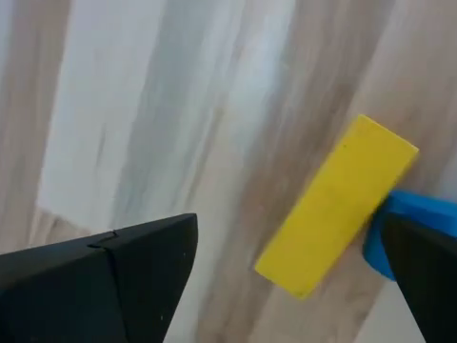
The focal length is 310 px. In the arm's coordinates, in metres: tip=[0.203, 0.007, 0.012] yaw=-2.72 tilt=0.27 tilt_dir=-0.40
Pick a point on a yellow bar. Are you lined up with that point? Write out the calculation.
Yellow bar: pixel (337, 206)
Where the gripper would land: (294, 216)
Error right in the picture ~ 0.017 m
Error up in the picture ~ 0.006 m
Picture right, in the arm's axes = (cos(yaw), sin(yaw)) = (cos(-2.72), sin(-2.72)) = (-0.912, -0.409)
Picture up, in the arm's axes = (-sin(yaw), cos(yaw)) = (0.409, -0.912)
Move = error right * picture right + error up * picture up = 0.017 * (-0.912, -0.409) + 0.006 * (0.409, -0.912) = (-0.013, -0.012) m
New position = tip + move = (0.203, 0.007) + (-0.013, -0.012) = (0.190, -0.005) m
Length of the move = sqrt((-0.013)**2 + (-0.012)**2) = 0.018 m
Lined up (within 0.02 m)? 0.018 < 0.02, so yes
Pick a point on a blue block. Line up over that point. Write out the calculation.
Blue block: pixel (448, 218)
Where the gripper would land: (294, 216)
Error right in the picture ~ 0.055 m
Error up in the picture ~ 0.004 m
Picture right, in the arm's axes = (cos(yaw), sin(yaw)) = (cos(-2.72), sin(-2.72)) = (-0.912, -0.409)
Picture up, in the arm's axes = (-sin(yaw), cos(yaw)) = (0.409, -0.912)
Move = error right * picture right + error up * picture up = 0.055 * (-0.912, -0.409) + 0.004 * (0.409, -0.912) = (-0.049, -0.026) m
New position = tip + move = (0.203, 0.007) + (-0.049, -0.026) = (0.154, -0.019) m
Length of the move = sqrt((-0.049)**2 + (-0.026)**2) = 0.055 m
Lined up already (within 0.02 m)? 0.055 >= 0.02, so no
